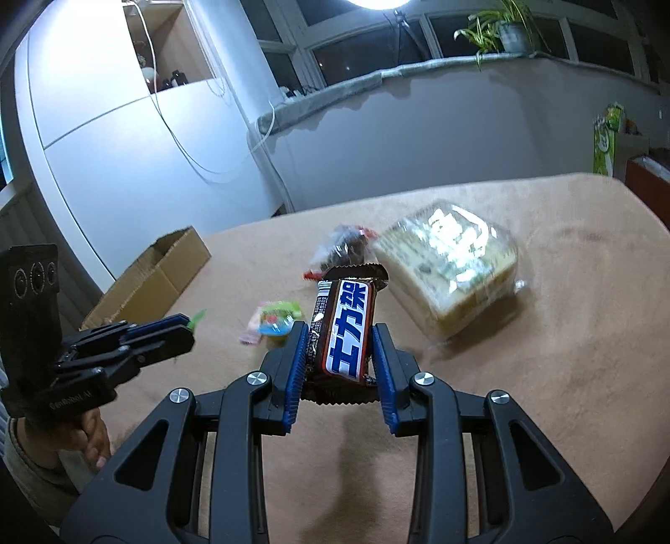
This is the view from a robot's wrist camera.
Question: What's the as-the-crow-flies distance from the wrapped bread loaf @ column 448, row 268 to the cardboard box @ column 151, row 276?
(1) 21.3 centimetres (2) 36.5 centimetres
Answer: 2

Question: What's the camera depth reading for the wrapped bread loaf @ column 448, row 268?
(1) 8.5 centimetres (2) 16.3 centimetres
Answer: 2

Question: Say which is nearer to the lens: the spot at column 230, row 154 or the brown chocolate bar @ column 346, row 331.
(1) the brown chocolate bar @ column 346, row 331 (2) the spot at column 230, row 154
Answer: 1

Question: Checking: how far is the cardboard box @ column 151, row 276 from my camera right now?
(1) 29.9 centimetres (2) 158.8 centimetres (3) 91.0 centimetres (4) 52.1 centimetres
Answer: 1

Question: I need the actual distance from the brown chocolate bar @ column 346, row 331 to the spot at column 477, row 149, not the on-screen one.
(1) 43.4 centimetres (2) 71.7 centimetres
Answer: 2

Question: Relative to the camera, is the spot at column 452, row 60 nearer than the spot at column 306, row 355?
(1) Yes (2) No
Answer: 2

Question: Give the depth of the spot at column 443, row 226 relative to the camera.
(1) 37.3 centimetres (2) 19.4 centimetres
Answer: 2

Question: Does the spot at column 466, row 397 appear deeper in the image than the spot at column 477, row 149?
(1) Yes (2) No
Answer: 2

